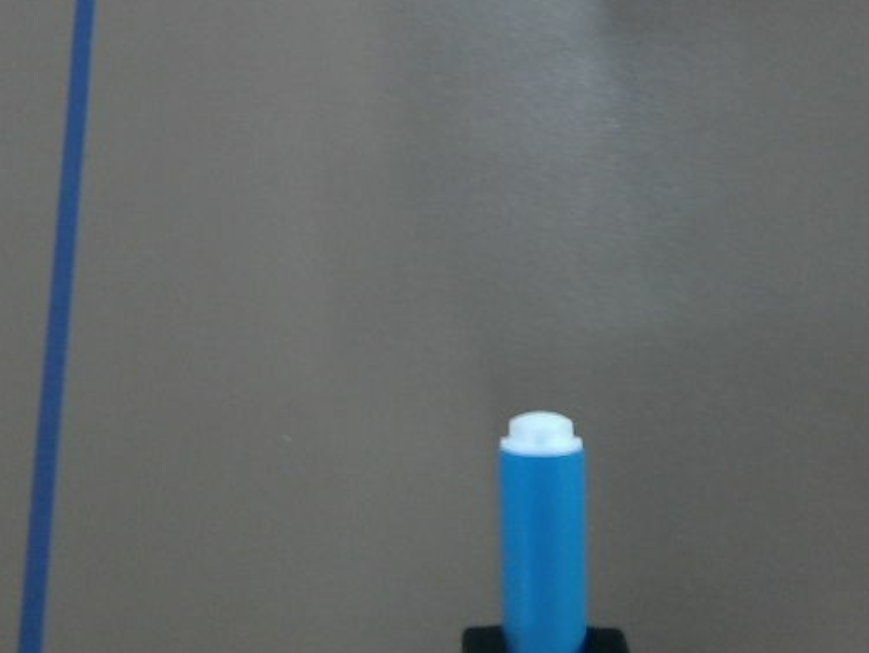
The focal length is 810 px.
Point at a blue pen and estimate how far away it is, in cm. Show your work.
Position in the image: (540, 449)
Edge pixels: (501, 535), (583, 534)
Span in pixels = √((583 − 501)² + (535 − 534)²) = 82 px
Real span ≈ 1.4 cm
Distance = focal length × real span / span in pixels = 810 × 1.4 / 82 = 13.8 cm
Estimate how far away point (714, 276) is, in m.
0.303
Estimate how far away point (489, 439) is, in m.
0.301
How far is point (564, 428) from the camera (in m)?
0.144
